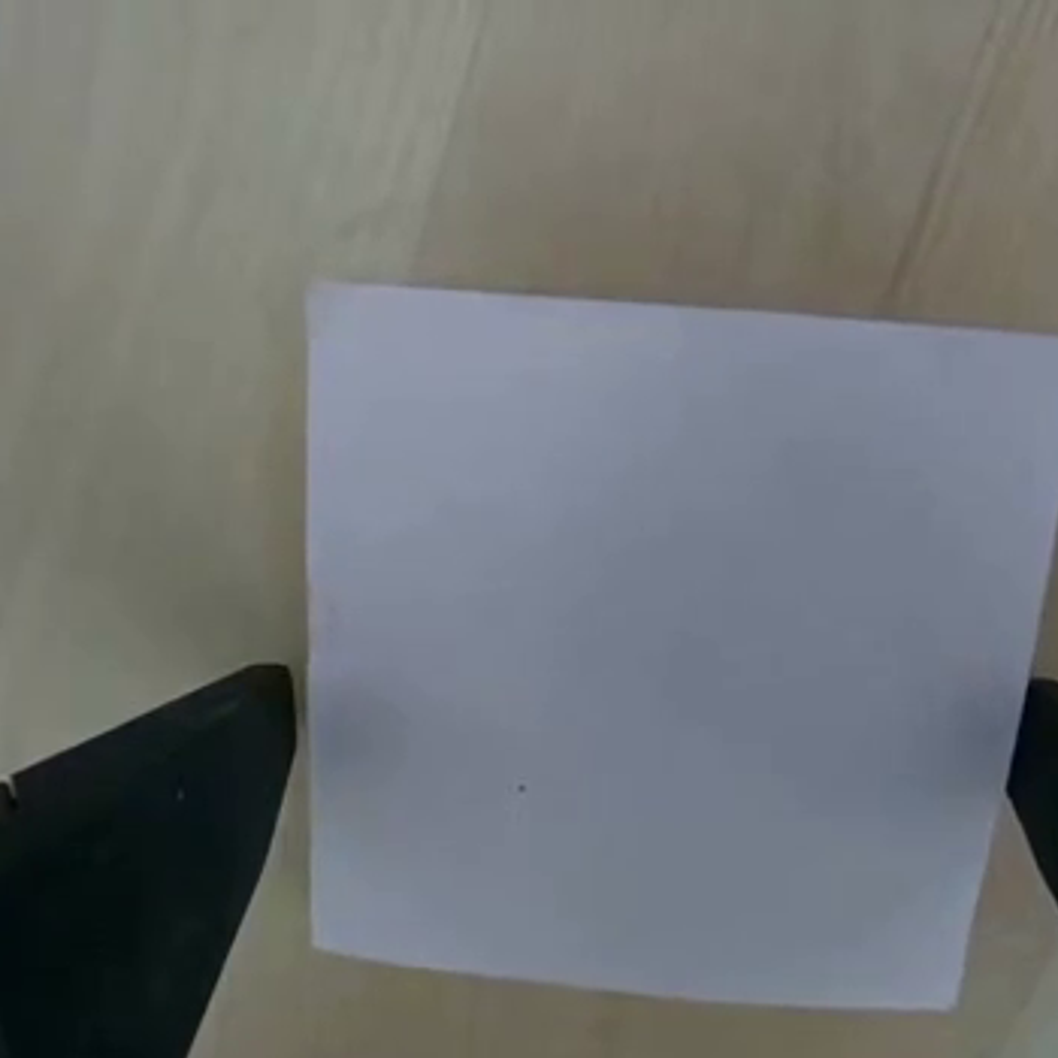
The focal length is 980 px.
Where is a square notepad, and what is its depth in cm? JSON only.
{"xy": [678, 633], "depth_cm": 10.5}
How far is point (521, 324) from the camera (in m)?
0.097
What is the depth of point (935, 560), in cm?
10.1
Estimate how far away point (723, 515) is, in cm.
10.1
